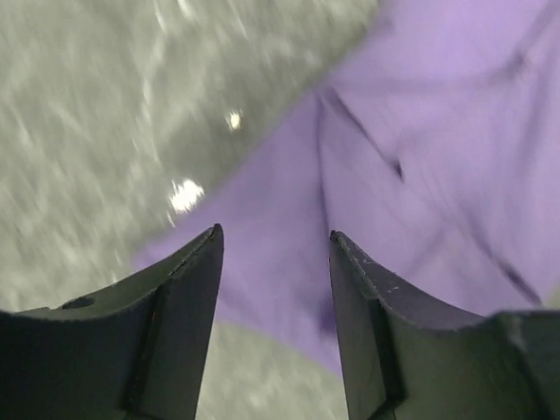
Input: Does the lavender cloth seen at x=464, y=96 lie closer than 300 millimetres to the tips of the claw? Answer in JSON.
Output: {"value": true}
